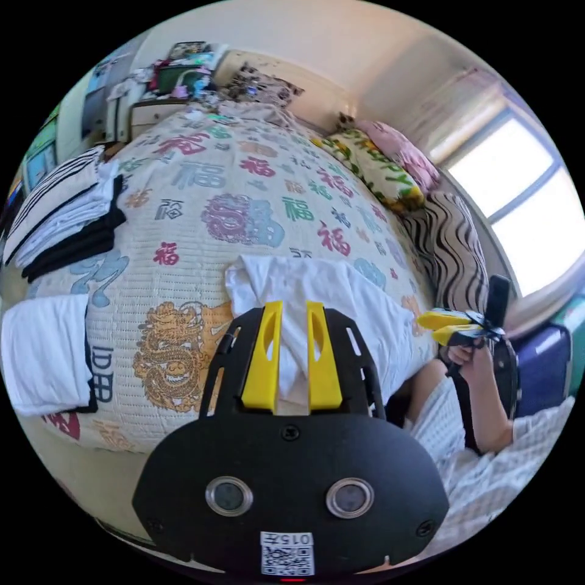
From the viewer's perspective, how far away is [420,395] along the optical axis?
46.5 cm

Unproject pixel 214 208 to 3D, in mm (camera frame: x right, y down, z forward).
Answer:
(-198, -218, 357)

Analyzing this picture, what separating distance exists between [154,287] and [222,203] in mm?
267

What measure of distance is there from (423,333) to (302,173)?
2.808 ft

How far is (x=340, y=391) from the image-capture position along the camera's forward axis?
2.53 inches

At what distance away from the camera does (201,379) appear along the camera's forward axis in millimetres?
228

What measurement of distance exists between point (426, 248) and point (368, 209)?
1.855 feet

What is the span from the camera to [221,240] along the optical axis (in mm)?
337

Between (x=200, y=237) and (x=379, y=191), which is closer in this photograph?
(x=200, y=237)

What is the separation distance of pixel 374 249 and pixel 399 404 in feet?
2.01

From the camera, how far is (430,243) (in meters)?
0.94

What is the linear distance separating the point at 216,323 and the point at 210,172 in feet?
1.54

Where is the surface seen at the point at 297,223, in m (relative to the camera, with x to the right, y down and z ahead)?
(0.007, -0.215, 0.466)

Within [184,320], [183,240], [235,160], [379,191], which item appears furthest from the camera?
[379,191]

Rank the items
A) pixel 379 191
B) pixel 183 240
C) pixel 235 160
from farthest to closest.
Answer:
pixel 379 191 → pixel 235 160 → pixel 183 240

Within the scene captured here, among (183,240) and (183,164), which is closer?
(183,240)

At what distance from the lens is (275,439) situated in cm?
4.4

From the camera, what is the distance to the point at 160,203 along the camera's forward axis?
0.954 feet

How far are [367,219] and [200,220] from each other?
2.337 ft

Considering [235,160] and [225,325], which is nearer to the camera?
[225,325]

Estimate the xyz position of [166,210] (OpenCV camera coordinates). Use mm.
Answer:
(-293, -200, 294)

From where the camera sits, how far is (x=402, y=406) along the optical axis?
1.628 feet

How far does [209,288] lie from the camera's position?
0.964ft
